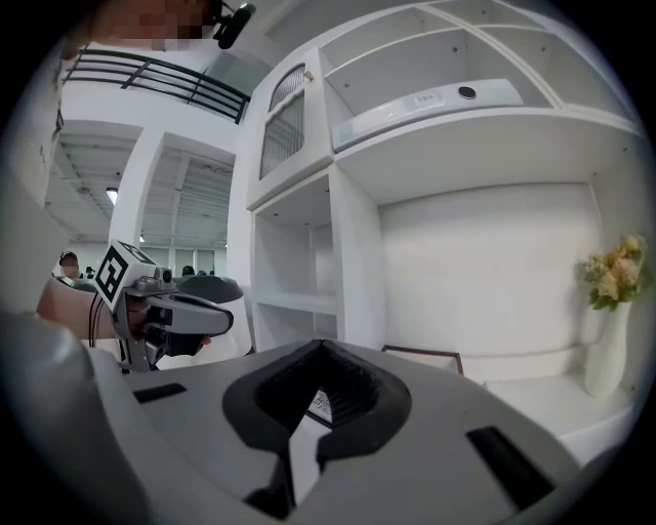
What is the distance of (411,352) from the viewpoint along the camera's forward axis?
1.134 feet

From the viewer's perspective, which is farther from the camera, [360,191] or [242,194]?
[242,194]

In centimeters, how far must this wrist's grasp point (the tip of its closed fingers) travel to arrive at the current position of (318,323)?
49.2

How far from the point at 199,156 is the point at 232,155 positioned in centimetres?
38.2

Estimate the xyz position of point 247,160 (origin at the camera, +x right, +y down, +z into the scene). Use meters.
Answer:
(-0.659, -0.872, 1.081)

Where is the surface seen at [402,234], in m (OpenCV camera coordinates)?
(0.211, -0.082, 0.398)

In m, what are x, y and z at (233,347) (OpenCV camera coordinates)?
(-0.439, 0.395, 0.619)

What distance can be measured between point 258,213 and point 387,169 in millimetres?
342

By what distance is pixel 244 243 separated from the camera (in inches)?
39.27

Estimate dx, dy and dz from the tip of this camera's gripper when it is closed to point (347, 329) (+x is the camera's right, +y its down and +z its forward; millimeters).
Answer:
(42, 51, 127)

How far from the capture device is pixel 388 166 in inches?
9.80

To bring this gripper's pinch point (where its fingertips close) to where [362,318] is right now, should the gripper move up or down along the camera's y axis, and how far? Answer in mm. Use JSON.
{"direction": "down", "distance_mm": 50}

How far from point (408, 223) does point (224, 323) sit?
452 mm

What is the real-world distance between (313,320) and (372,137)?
55.9 centimetres

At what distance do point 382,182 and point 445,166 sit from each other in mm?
133

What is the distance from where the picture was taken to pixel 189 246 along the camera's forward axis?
3726mm

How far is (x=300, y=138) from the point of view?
279 mm

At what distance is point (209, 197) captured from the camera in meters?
2.305

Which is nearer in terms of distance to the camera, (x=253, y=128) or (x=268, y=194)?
(x=268, y=194)

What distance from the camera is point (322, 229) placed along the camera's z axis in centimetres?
56.3

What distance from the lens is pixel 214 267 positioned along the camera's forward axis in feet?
13.811

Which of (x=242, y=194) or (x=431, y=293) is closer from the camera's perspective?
(x=431, y=293)

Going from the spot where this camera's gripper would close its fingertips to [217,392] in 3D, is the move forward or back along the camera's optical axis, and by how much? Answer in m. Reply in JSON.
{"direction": "back", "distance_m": 0.067}

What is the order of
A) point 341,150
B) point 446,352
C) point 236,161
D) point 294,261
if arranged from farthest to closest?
point 236,161 > point 294,261 > point 446,352 > point 341,150

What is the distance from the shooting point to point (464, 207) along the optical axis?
0.979ft

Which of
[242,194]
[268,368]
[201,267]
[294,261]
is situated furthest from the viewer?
[201,267]

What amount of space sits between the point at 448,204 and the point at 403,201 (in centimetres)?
12.2
